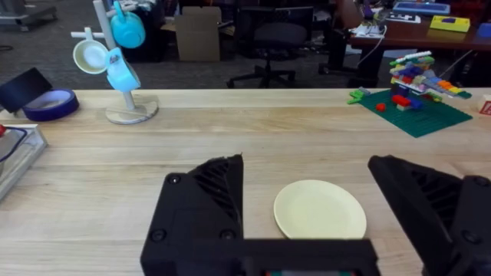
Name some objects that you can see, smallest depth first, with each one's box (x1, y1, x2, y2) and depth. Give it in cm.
pale yellow plate: [274, 180, 367, 239]; 36.9 cm
white tray: [0, 124, 48, 200]; 46.3 cm
light blue mug: [110, 1, 146, 48]; 47.2 cm
light blue mug: [106, 48, 140, 93]; 47.7 cm
white mug: [73, 27, 108, 74]; 49.0 cm
black tape roll: [0, 67, 52, 113]; 53.1 cm
colorful lego structure: [390, 51, 472, 103]; 55.3 cm
green lego baseplate: [358, 90, 473, 138]; 55.5 cm
blue tape roll: [22, 89, 79, 121]; 58.9 cm
yellow box: [430, 15, 470, 32]; 139.6 cm
black office chair: [226, 7, 313, 88]; 218.4 cm
cardboard box: [175, 7, 221, 61]; 296.5 cm

